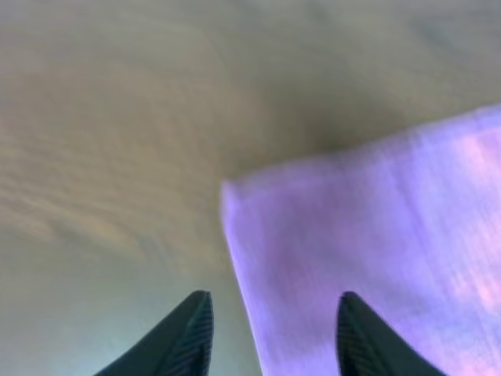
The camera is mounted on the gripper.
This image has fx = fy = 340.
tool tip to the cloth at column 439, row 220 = 217mm
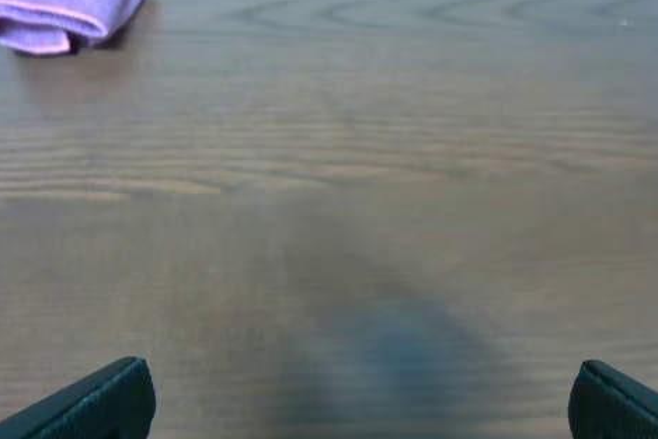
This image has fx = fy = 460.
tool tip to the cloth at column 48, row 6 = 442mm
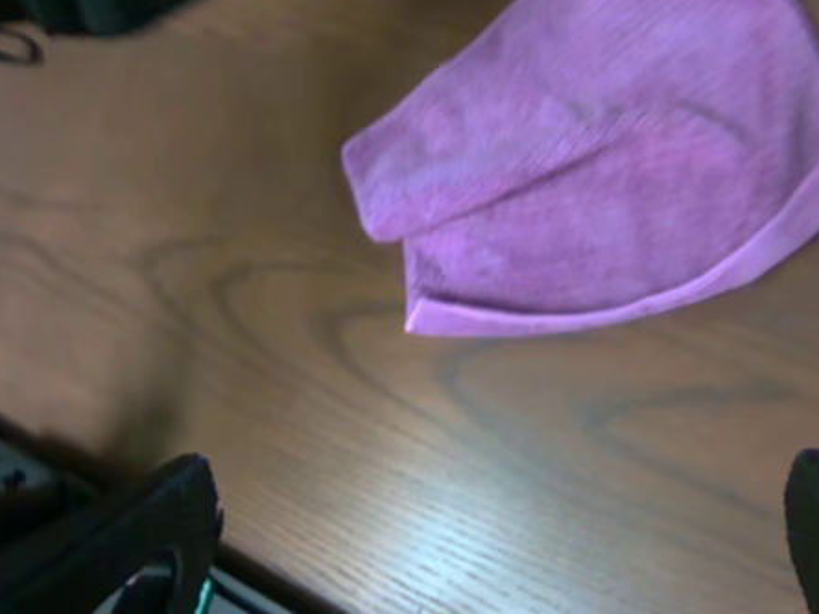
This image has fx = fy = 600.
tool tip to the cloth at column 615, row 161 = 306mm
